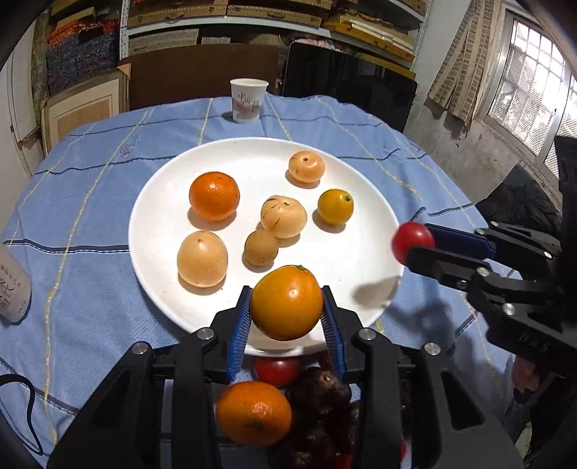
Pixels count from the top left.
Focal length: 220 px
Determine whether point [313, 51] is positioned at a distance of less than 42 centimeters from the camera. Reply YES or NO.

NO.

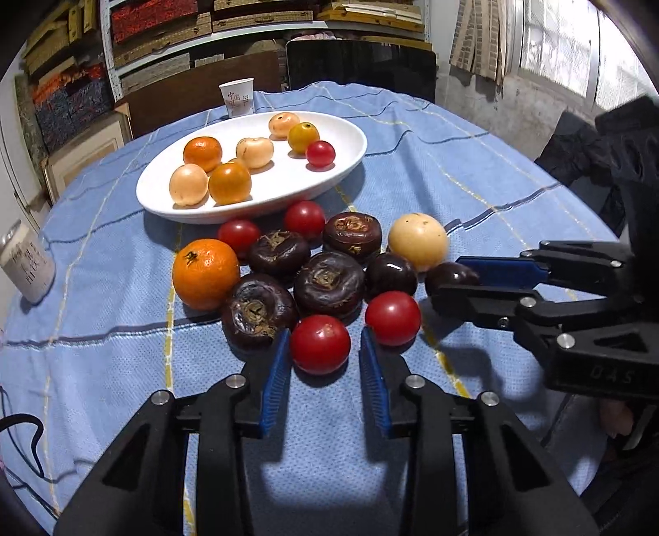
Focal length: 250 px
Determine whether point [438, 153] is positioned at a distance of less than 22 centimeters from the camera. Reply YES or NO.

NO.

